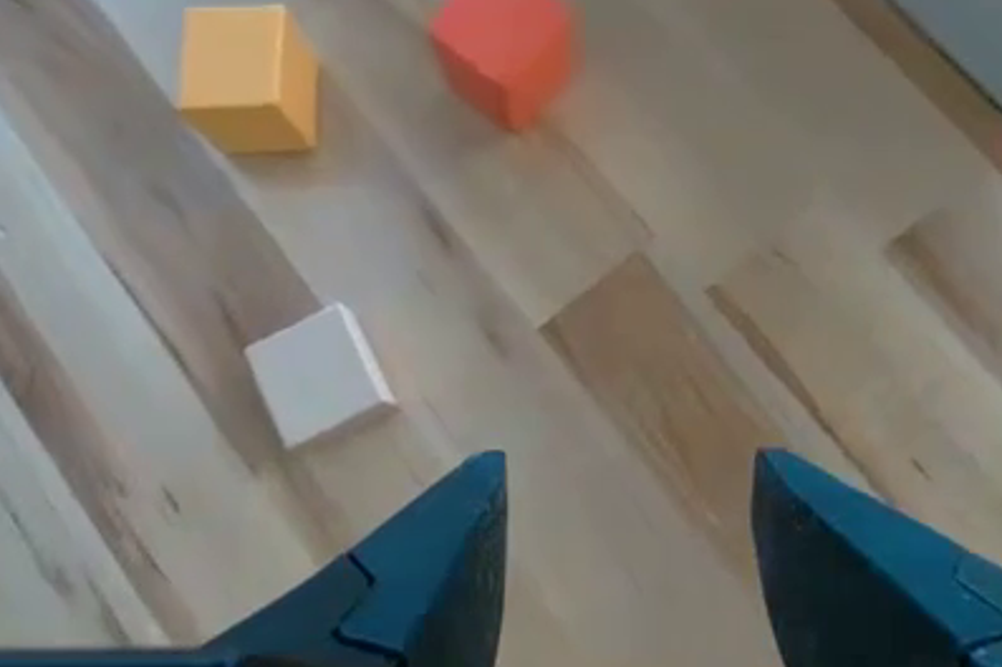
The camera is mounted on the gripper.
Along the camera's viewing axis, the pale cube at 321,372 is 22.1 cm out.
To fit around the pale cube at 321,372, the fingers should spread 3.2 cm.
